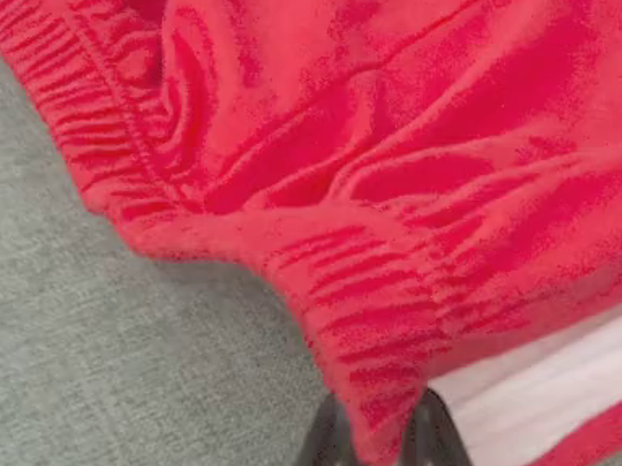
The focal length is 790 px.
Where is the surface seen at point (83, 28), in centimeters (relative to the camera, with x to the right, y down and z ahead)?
(-5.0, -4.5, 19.3)

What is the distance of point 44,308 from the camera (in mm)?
166

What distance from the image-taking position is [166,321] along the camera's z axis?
168 mm

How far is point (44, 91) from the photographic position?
0.186 metres

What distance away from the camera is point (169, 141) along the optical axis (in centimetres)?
18.1

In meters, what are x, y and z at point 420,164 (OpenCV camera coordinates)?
(0.023, -0.014, 0.174)

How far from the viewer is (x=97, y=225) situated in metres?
0.180

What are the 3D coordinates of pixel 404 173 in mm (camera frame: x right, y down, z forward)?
(20, -12, 173)

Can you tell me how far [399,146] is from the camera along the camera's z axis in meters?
0.185

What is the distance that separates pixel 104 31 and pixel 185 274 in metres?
0.061

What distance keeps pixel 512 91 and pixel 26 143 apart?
0.116 metres

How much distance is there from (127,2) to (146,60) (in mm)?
22

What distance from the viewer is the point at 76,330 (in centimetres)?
16.4

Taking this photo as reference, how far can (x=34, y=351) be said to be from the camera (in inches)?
6.31

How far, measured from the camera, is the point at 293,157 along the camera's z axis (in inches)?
7.24
